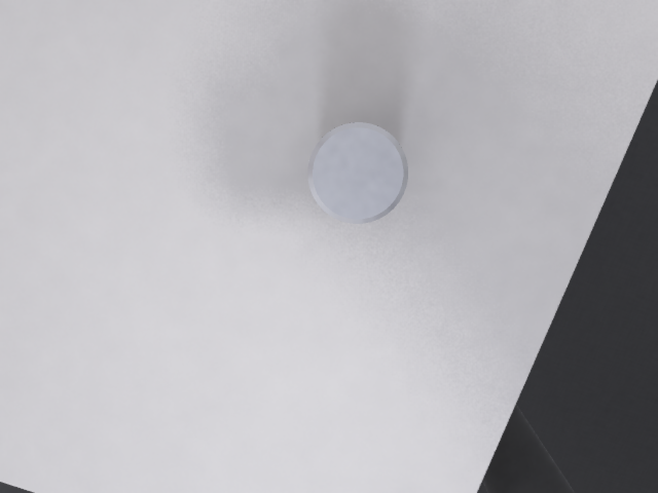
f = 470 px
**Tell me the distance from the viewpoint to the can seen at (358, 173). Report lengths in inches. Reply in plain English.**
The depth is 13.4 inches.

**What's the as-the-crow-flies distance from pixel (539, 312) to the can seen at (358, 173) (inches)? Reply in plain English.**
I get 10.0 inches.

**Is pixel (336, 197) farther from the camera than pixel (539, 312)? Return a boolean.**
false

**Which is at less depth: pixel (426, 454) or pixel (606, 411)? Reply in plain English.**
Pixel (426, 454).

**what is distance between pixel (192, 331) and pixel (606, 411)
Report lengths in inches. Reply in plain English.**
Approximately 45.1 inches.

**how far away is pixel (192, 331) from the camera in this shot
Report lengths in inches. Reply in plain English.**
19.2 inches, roughly.

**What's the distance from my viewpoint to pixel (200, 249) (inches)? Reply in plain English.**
Roughly 18.5 inches from the viewpoint.

